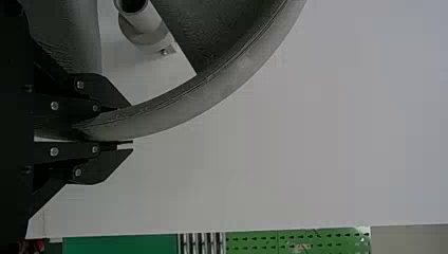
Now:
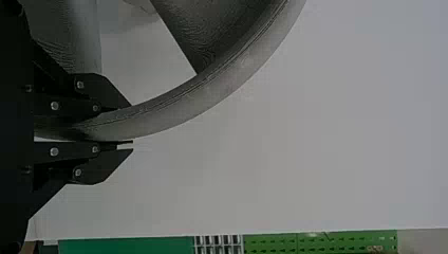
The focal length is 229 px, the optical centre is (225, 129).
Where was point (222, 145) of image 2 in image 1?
[206, 158]
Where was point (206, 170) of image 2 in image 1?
[193, 178]
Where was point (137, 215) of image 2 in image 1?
[134, 215]
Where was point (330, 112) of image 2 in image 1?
[290, 134]
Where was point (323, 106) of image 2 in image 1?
[285, 129]
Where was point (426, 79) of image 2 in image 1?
[360, 111]
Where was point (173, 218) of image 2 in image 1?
[164, 218]
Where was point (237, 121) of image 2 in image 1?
[218, 139]
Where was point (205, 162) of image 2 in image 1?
[192, 171]
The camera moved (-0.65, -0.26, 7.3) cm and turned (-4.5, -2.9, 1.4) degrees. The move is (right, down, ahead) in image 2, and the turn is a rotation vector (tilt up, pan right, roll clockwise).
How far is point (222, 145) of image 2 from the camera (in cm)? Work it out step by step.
Match in image 1: (206, 158)
Lens distortion: small
With the camera's turn undone = (206, 158) rotated by (4.5, 2.9, -1.4) degrees = (218, 140)
Shift in y = 140 - 145 = -5 px, too small to triangulate
Depth by eye: about 27.4 cm
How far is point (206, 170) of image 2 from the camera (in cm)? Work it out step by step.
Match in image 1: (193, 178)
Lens distortion: small
With the camera's turn undone = (193, 178) rotated by (4.5, 2.9, -1.4) degrees = (206, 160)
Shift in y = 160 - 170 = -10 px
Pixels from centre = 160 - 129 = 31 px
Depth = (focal length * move down - pixels from centre * move ahead) / shift = (229 * (-0.26) - 31 * 7.3) / (-10) = (-59.54 - 226.3) / (-10) = -285.84 / (-10) = 28.6 cm
